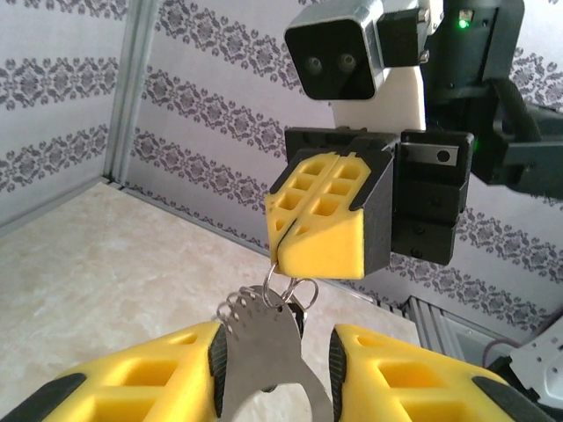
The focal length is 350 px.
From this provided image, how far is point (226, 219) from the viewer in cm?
79.3

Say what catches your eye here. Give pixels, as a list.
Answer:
- small wire ring [274, 280]
- keyring [265, 352]

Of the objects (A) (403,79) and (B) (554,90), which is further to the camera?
(B) (554,90)

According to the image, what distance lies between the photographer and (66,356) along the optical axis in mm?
394

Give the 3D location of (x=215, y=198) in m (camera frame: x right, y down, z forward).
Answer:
(-0.133, -0.035, 0.775)

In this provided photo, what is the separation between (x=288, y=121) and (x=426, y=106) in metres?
0.462

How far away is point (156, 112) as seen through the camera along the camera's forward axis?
2.353 ft

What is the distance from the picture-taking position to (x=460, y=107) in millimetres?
247

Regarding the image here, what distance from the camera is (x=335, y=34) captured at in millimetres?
154

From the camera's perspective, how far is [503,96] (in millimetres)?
220

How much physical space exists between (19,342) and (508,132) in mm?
514

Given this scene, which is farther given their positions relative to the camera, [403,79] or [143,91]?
[143,91]

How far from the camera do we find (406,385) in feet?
0.240

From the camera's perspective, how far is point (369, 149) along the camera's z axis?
168 mm

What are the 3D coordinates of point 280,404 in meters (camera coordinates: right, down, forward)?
(0.006, 0.246, 0.443)

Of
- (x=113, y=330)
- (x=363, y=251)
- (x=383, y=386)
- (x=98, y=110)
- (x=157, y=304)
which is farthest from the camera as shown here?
(x=98, y=110)

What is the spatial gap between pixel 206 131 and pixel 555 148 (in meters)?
0.605

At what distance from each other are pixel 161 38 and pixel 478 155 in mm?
618
